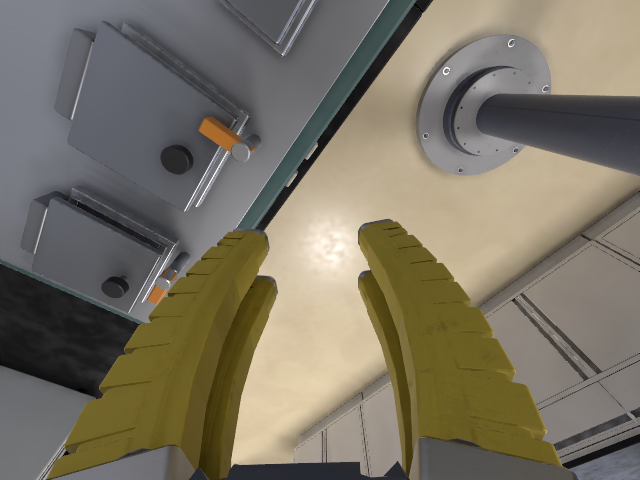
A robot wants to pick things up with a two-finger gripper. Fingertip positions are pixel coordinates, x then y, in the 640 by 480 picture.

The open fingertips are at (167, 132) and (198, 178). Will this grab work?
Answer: Yes

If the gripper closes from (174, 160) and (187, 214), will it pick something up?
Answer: No

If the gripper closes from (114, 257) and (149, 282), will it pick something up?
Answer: No

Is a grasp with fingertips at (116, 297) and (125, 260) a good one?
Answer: Yes

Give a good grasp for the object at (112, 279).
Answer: [[104, 268], [139, 291]]

